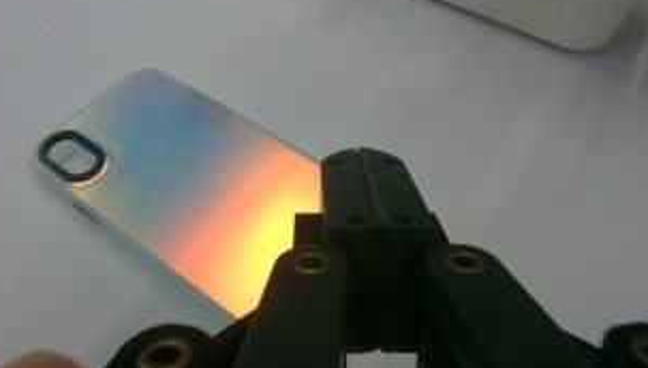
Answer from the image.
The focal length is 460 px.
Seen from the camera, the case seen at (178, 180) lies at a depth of 19.8 cm.
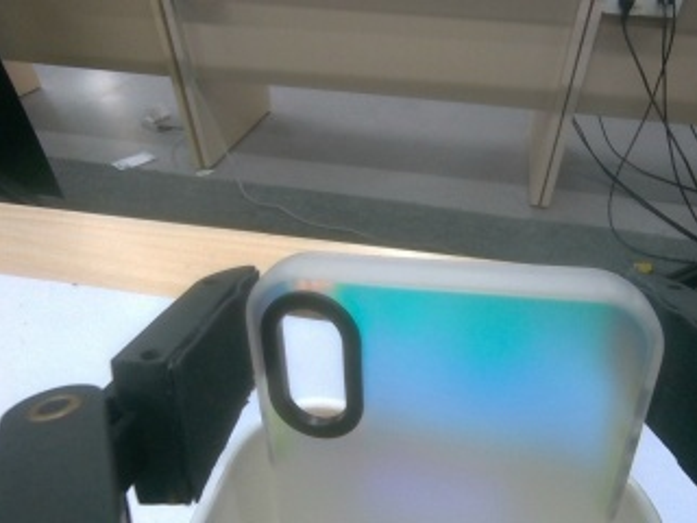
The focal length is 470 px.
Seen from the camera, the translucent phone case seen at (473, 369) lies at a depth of 7.1 cm.
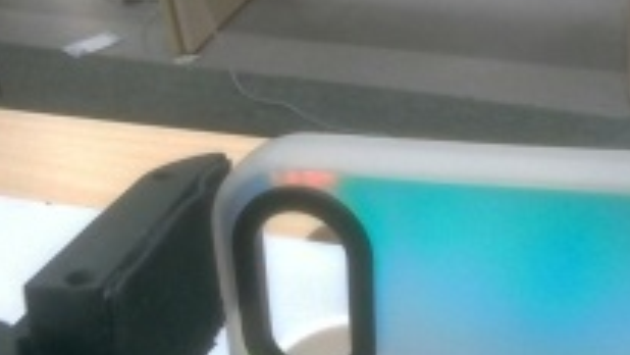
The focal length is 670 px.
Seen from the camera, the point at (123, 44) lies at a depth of 190.0 cm.
